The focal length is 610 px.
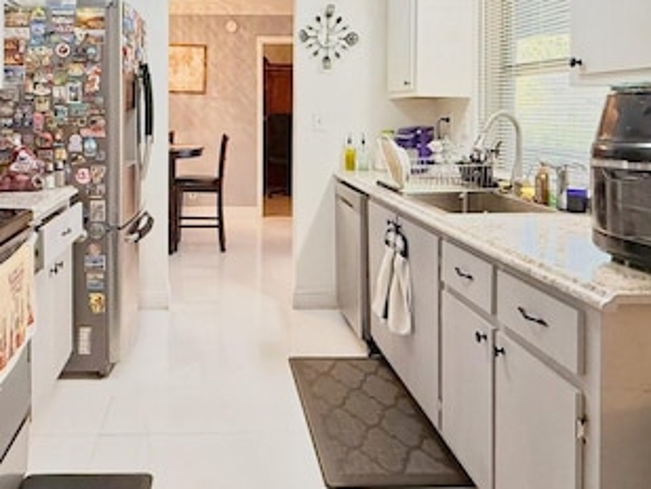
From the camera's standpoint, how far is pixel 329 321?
3976 millimetres

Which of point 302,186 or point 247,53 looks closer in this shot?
point 302,186

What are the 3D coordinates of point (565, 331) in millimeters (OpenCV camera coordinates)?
(557, 191, 1620)

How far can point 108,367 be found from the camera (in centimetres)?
297

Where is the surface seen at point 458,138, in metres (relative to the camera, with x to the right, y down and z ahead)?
(0.81, -0.69, 3.93)

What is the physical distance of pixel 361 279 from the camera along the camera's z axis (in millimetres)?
3505

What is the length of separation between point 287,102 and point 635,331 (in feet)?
27.2

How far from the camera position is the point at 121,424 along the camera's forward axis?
8.40 ft

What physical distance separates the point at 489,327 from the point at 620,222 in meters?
0.53

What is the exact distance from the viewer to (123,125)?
2.82 meters

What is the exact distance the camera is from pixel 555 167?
9.67 ft

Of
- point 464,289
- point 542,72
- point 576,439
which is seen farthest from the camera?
point 542,72

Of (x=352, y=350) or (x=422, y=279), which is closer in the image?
(x=422, y=279)

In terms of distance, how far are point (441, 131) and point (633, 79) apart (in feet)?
7.34

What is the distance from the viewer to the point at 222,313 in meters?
4.02

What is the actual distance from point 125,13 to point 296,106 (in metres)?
1.55

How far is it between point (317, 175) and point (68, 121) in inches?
72.0

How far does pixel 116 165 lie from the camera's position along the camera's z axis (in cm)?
282

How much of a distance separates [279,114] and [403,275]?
273 inches

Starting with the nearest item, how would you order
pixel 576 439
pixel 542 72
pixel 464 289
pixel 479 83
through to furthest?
pixel 576 439 < pixel 464 289 < pixel 542 72 < pixel 479 83

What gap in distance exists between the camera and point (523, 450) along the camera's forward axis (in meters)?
1.87

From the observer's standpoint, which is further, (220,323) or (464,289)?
(220,323)

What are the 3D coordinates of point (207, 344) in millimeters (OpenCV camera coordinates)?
(-672, 534, 3462)
